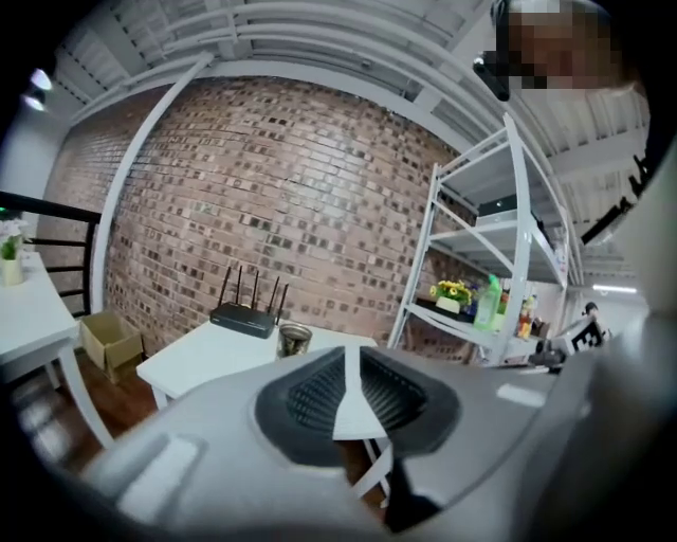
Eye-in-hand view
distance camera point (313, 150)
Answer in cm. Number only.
78.2
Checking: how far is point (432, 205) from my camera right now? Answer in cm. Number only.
88.4
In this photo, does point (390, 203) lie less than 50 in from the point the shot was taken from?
Yes.
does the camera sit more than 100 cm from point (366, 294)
No.
